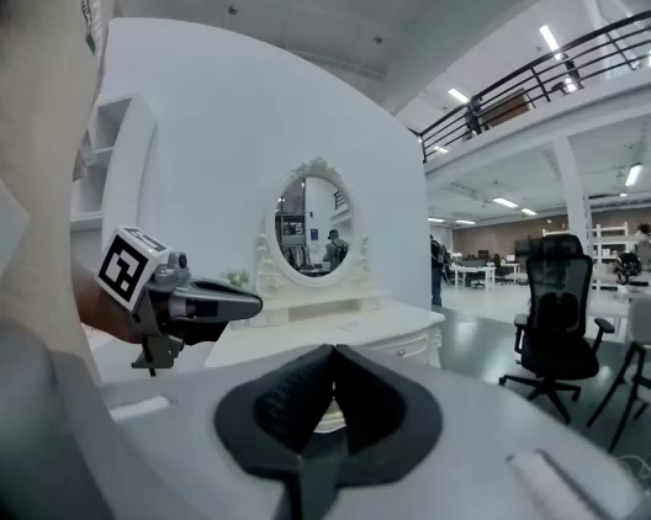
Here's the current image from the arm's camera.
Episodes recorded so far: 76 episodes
### For this image, is the table at (x=358, y=328) less than 4 feet away from the camera? True or false?
true

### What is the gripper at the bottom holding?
Nothing.

### From where the camera is, is point (x=465, y=333) the more distant one compared to point (x=442, y=227)? True or false?
false

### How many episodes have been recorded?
76 episodes have been recorded so far.

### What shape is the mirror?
The mirror is oval.

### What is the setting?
It is a large indoor space, like an open office or workshop, with a white vanity against a partition wall.

### Which has the larger depth value, point (x=455, y=94) or point (x=169, y=186)? Reply in plain English.
Point (x=455, y=94) is the farther one.

